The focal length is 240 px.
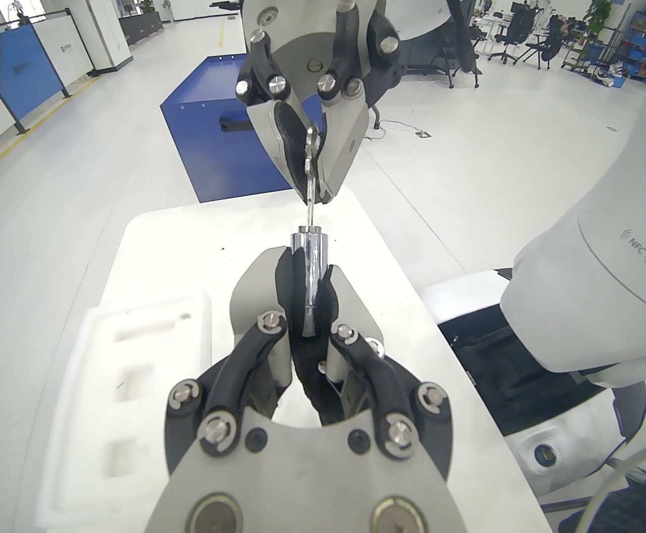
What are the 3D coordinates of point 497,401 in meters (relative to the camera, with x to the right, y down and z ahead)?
(0.486, 0.343, 0.595)

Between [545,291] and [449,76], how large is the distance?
4445 millimetres

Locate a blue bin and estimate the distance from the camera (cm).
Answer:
(217, 126), 57.3 cm

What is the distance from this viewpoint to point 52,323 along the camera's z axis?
3.457 ft

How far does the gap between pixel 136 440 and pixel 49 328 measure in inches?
49.65

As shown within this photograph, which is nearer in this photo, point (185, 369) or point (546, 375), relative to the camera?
point (185, 369)

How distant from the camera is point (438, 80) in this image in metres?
3.455

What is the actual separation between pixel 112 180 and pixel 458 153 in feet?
9.402

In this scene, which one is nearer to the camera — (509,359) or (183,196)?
(509,359)

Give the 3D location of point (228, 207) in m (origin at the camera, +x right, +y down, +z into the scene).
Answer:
(-0.210, -0.158, 0.619)

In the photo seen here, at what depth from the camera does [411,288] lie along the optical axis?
46.1 cm

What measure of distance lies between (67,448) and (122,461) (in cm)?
7.9

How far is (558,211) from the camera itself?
5.226 feet

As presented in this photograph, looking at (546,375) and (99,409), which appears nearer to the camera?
(99,409)

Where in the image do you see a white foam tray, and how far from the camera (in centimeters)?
(150,329), 37.8 centimeters

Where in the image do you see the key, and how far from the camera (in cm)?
[311, 161], 11.5 cm

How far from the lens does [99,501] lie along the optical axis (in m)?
0.236

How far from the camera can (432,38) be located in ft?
9.803

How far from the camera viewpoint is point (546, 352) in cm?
34.5

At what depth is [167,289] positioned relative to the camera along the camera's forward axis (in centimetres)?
45.7

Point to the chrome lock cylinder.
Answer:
(313, 257)
